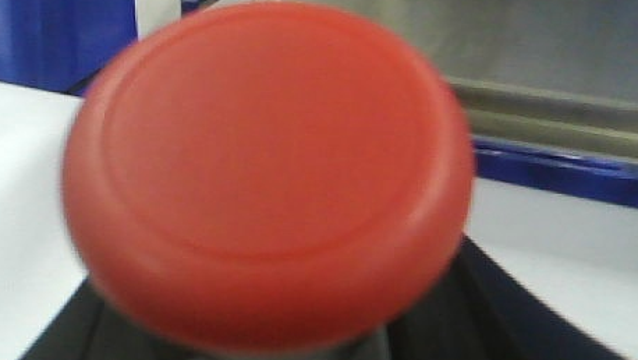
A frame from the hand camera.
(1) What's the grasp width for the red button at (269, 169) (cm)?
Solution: 4.2
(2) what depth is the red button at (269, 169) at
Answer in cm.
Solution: 7.3
